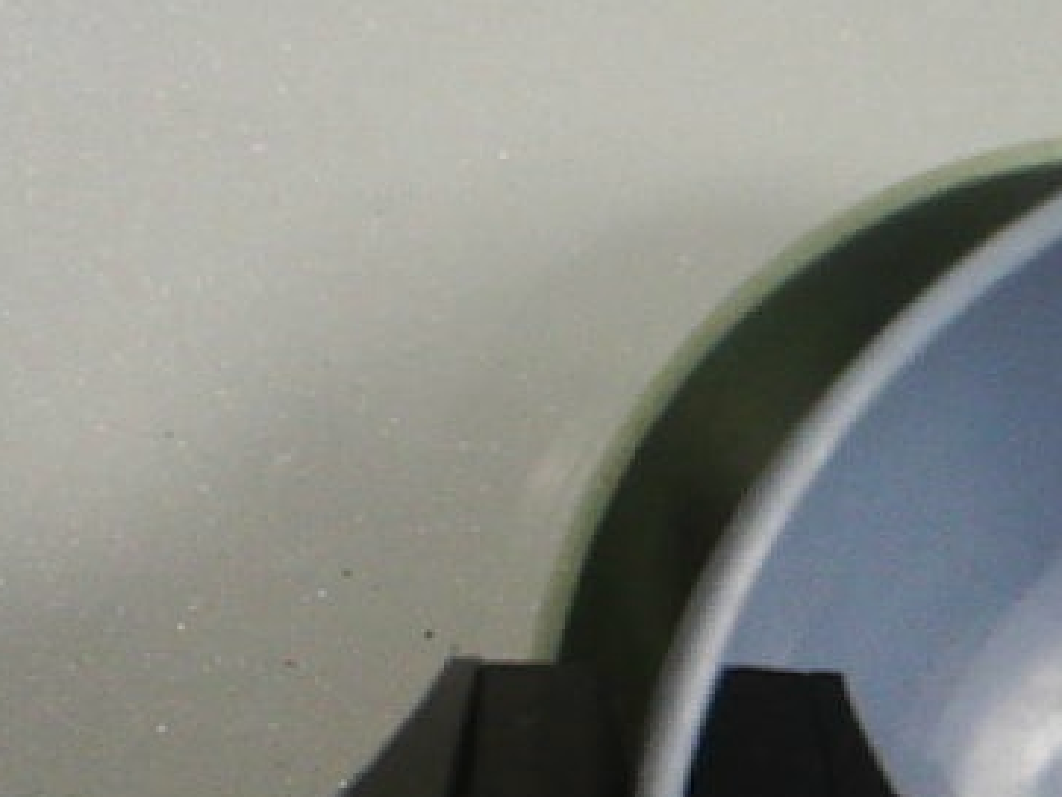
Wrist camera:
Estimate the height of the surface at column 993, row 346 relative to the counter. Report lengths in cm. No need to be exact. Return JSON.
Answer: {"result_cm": 7}
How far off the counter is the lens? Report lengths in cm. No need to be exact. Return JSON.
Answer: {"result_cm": 20}
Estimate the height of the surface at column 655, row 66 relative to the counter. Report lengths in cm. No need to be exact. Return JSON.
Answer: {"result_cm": 0}
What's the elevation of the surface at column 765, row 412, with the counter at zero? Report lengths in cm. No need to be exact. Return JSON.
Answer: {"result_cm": 2}
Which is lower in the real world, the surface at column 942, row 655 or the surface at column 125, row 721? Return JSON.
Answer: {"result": "surface at column 125, row 721"}
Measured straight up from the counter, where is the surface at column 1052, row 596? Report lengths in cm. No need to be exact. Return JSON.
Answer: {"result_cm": 4}
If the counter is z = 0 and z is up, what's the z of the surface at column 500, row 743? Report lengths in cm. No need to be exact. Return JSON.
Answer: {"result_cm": 10}
